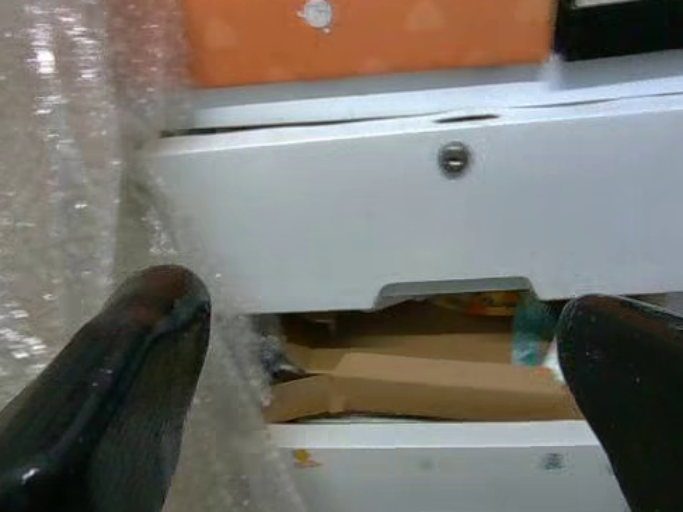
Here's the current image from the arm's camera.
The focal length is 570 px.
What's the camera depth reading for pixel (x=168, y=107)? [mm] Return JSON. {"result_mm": 390}
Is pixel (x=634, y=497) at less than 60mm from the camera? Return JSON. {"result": false}
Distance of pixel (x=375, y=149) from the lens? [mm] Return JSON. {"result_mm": 381}
